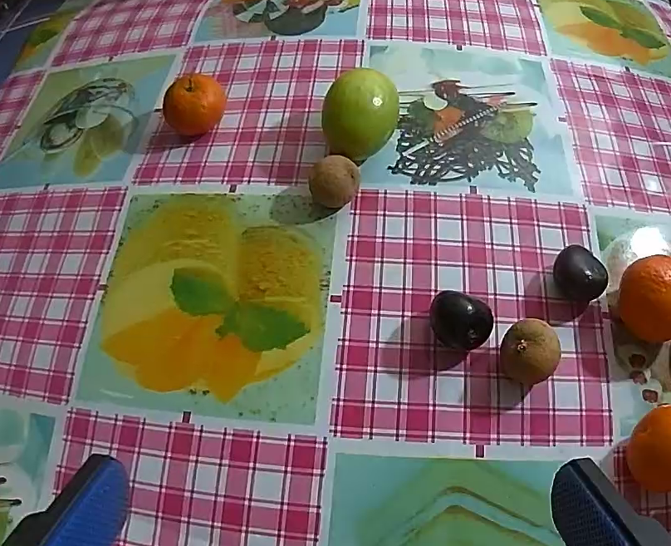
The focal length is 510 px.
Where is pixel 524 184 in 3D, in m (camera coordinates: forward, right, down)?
(0.251, 0.098, -0.047)

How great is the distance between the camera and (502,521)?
17.5 cm

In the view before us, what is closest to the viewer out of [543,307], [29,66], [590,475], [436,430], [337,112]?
[590,475]

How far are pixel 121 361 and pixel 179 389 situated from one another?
33 millimetres

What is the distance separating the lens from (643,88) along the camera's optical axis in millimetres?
288

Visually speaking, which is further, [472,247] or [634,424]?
[472,247]

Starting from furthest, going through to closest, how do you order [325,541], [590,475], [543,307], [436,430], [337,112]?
[337,112]
[543,307]
[436,430]
[325,541]
[590,475]

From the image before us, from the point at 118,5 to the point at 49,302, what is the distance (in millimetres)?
278

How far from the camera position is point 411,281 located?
0.230 meters

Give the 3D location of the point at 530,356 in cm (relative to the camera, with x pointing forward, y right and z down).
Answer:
(18.7, 7.6, 3.2)

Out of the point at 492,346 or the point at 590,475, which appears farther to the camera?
the point at 492,346

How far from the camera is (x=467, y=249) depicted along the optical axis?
0.772 feet

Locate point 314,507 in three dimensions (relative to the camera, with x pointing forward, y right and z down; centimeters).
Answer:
(18.3, -0.8, 9.0)

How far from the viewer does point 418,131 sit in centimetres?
27.3

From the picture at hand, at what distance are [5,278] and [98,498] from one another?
21.5cm

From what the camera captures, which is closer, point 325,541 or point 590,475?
point 590,475

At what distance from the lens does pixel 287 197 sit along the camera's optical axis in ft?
0.840

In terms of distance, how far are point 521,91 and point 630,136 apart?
73 millimetres

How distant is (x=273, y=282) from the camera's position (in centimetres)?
23.4

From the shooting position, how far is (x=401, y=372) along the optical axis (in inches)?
8.23

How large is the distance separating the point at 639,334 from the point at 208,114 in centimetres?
24.4

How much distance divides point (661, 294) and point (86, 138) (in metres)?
0.328

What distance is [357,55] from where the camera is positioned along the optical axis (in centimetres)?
30.6
